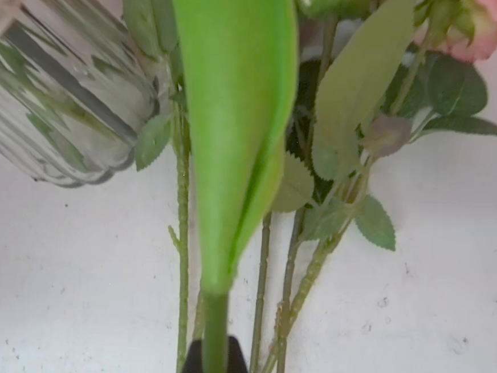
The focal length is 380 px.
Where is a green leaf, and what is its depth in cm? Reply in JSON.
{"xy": [371, 218], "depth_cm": 20.8}
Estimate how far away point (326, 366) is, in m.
0.206
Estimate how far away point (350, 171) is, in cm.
20.1
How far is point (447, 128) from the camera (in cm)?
21.4
